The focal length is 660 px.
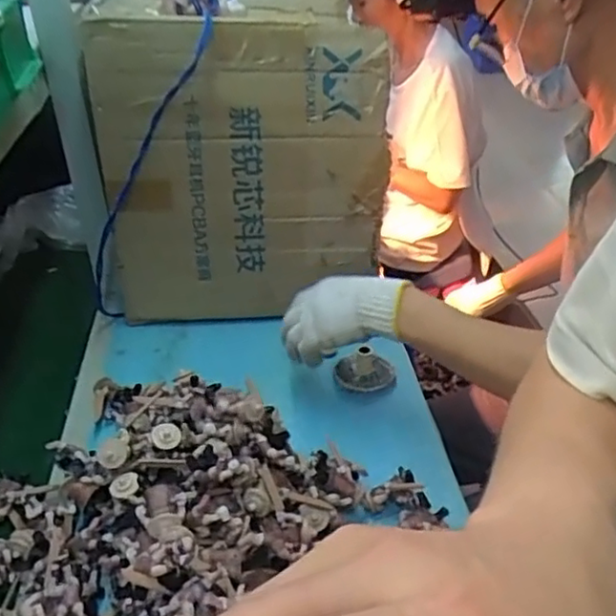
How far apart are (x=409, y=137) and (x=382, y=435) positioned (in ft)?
2.729

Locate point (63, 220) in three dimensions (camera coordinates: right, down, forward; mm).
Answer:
(-400, -143, 1100)

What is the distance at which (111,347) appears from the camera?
92.9 cm

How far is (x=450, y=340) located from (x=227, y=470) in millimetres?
260

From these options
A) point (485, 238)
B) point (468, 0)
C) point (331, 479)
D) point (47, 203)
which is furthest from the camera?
point (485, 238)

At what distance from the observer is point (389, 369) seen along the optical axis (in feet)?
2.815

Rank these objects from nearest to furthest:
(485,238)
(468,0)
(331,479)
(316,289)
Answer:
(331,479)
(316,289)
(468,0)
(485,238)

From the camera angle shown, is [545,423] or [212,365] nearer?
[545,423]

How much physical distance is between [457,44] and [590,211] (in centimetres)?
64.6

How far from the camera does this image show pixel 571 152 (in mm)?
848

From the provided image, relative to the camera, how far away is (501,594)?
154 mm

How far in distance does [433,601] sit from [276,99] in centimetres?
78.3

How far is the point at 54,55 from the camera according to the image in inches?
32.05

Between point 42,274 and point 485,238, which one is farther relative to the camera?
point 485,238

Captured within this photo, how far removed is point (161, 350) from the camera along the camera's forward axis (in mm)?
946

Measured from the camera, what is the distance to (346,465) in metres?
0.694

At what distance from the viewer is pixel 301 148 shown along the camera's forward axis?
87.3cm

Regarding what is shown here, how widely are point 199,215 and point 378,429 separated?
1.225 ft

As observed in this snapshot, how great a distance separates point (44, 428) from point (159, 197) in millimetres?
463

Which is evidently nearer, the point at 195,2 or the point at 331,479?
the point at 331,479

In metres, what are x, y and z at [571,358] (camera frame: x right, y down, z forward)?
(0.132, 0.025, 0.324)

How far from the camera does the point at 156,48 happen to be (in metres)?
0.795

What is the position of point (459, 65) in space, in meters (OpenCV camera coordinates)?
(0.303, -0.482, 1.325)
